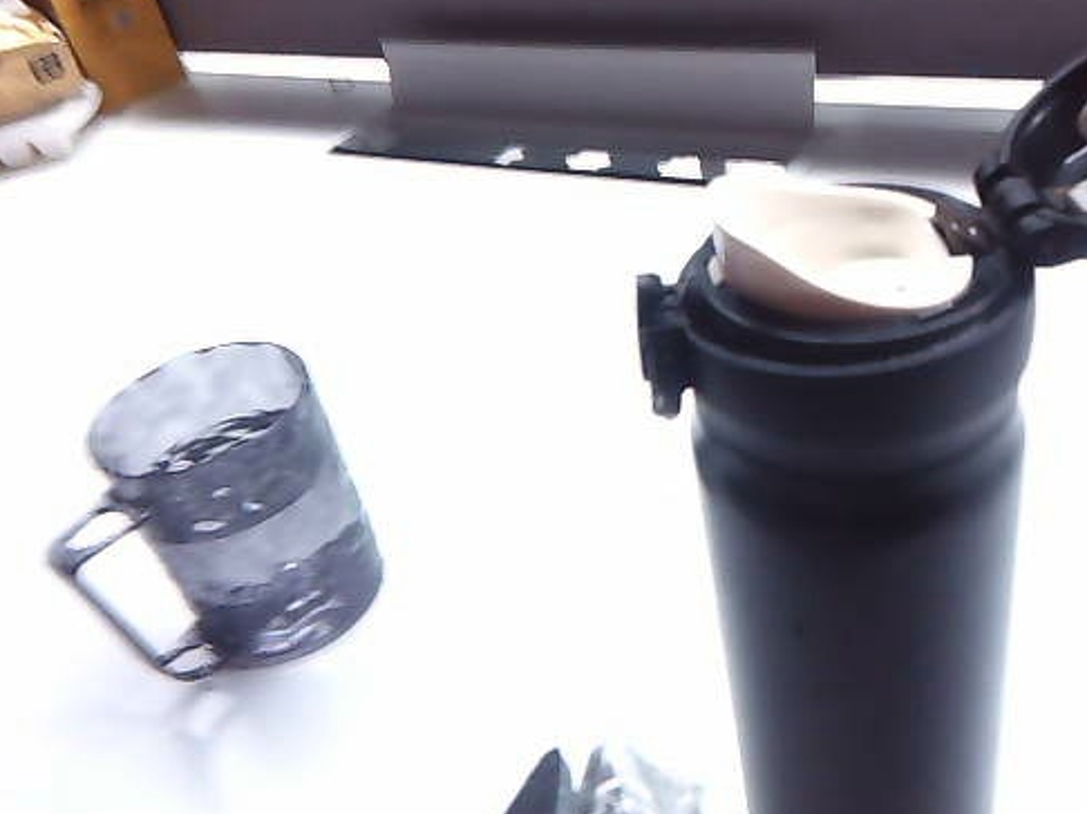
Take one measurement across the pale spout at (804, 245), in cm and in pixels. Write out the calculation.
Actual size: about 4.2 cm
Edges: (713, 230), (969, 274)
Size in pixels = sqrt((969 - 713)^2 + (274 - 230)^2) = 260 px
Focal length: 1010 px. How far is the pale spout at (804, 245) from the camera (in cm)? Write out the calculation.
Depth = focal length * actual size / size in pixels = 1010 * 4.2 / 260 = 16.3 cm
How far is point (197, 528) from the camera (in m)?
0.341
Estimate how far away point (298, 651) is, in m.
0.384
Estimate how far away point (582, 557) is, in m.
0.409
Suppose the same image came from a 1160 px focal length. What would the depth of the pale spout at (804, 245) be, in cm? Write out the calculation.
Depth = focal length * actual size / size in pixels = 1160 * 4.2 / 260 = 18.7 cm
